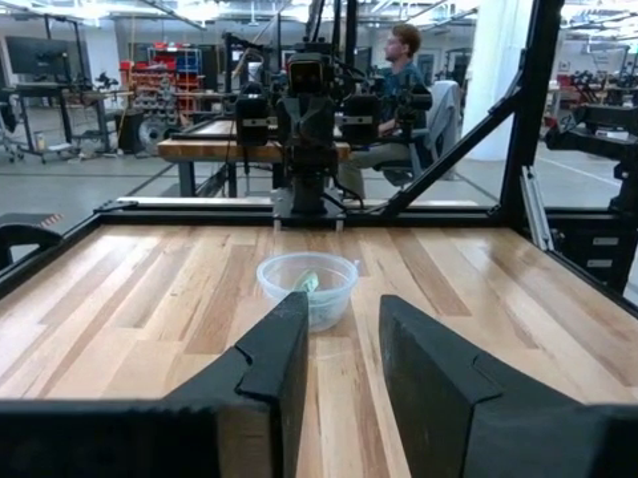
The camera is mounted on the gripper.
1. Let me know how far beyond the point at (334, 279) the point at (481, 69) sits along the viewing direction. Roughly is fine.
3508 mm.
